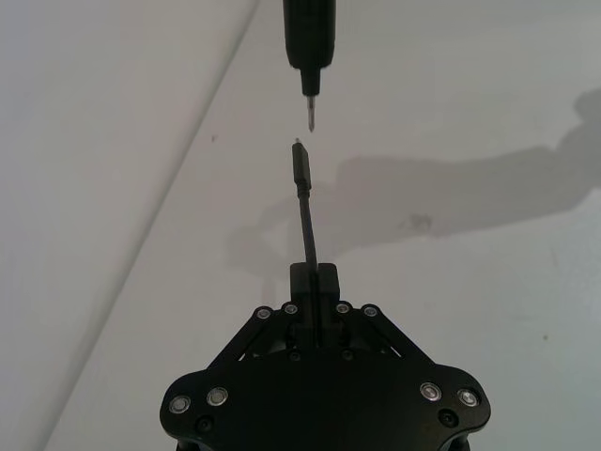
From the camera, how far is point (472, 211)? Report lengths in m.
0.292 meters
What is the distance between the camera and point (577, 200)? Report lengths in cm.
27.6 centimeters
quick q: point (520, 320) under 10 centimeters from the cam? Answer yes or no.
no
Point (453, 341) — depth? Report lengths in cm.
24.0 centimeters
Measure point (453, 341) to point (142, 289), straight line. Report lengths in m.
0.274 meters
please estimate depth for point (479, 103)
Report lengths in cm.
36.4 centimeters
